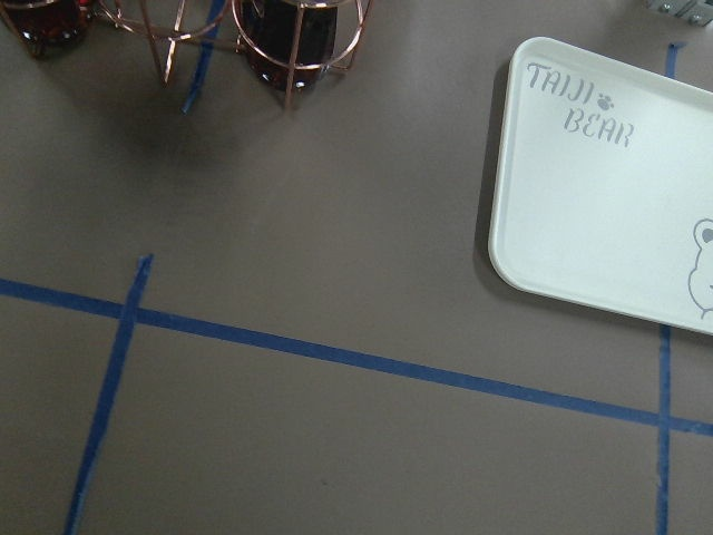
| farther target (the spot at pixel (x=339, y=453), the spot at pixel (x=670, y=153)) | spot at pixel (x=670, y=153) |
| depth at the spot at pixel (x=359, y=134) (millimeters) | 401 |
| range to the spot at pixel (x=324, y=299) (millimeters) | 369 |
| spatial distance the spot at pixel (x=545, y=301) to the spot at pixel (x=339, y=453) (millimeters) | 194 |
| spatial distance the spot at pixel (x=518, y=407) to the spot at pixel (x=359, y=134) (millimeters) | 237 |
| distance the spot at pixel (x=696, y=339) to the spot at pixel (x=324, y=299) (millimeters) | 306 |
| the spot at pixel (x=696, y=339) range from camera (millimeters) | 420 |
| the spot at pixel (x=545, y=301) camera depth (millimeters) | 402 |
